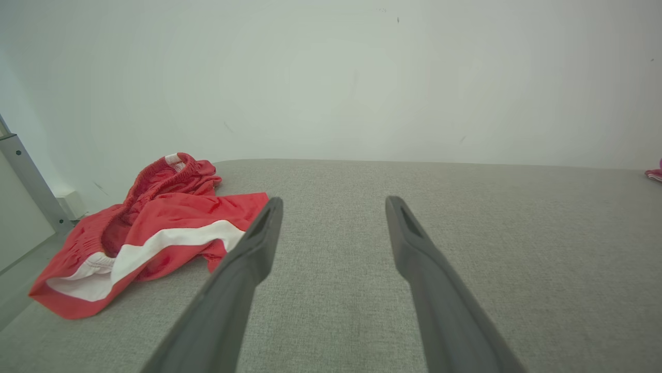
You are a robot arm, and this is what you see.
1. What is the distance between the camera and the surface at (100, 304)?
21 cm
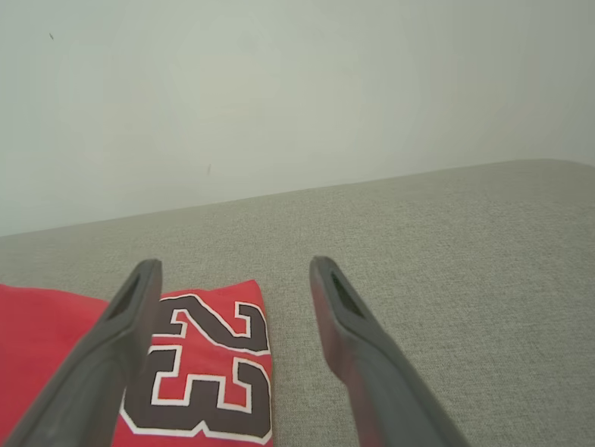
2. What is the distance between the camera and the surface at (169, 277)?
32 cm
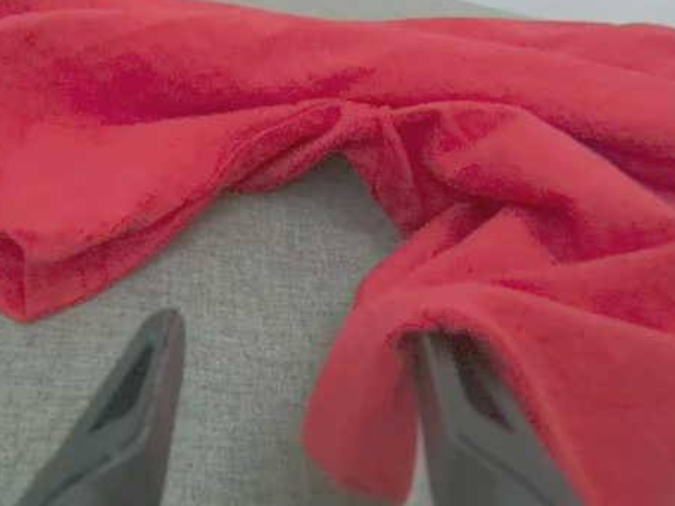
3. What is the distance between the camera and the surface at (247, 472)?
15 cm
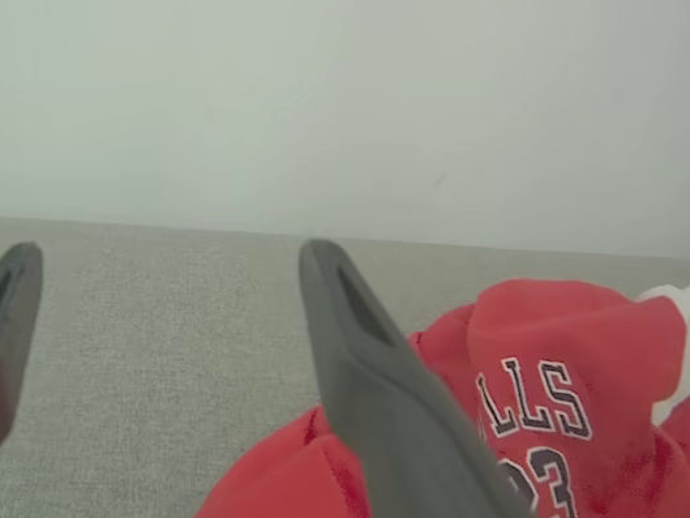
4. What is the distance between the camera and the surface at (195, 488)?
25 cm
